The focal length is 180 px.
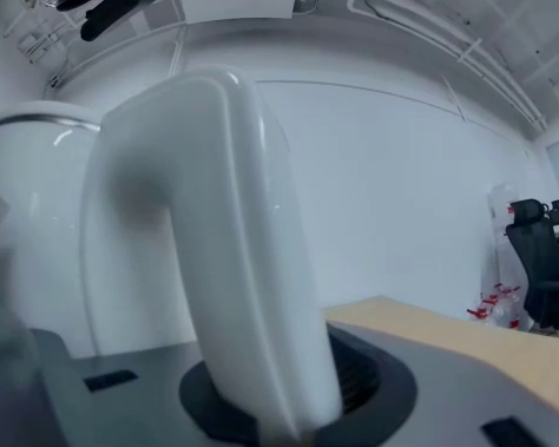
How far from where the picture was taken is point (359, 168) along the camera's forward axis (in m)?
0.869

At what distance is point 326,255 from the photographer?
776mm

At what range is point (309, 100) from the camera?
3.114ft

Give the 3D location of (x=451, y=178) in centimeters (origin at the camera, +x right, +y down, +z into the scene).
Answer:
(117.6, -33.5, 89.9)

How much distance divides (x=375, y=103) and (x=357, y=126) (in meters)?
0.308

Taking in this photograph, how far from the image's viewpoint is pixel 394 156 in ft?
2.950

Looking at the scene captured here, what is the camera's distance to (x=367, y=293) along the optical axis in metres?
0.744

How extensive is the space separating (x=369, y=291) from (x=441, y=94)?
1966 millimetres

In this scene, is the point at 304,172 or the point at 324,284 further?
the point at 304,172

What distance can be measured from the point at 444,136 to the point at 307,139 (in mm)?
1144

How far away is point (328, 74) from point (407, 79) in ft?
2.613

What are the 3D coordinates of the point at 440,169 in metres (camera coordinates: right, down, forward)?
(1.075, -0.390, 0.907)

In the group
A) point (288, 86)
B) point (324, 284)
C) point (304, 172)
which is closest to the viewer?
point (324, 284)

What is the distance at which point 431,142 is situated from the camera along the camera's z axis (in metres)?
0.948

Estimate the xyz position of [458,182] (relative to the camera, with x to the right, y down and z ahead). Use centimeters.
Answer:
(126.0, -32.1, 89.9)

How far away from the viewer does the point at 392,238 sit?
2.624 ft

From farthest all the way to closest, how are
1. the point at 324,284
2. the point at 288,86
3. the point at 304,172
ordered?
1. the point at 288,86
2. the point at 304,172
3. the point at 324,284

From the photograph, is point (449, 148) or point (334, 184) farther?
point (449, 148)

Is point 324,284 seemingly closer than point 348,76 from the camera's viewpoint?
Yes

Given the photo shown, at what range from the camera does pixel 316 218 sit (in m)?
0.807

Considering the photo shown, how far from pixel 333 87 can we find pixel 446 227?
3.783 ft

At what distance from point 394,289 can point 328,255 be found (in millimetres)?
400

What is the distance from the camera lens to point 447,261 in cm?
78.4
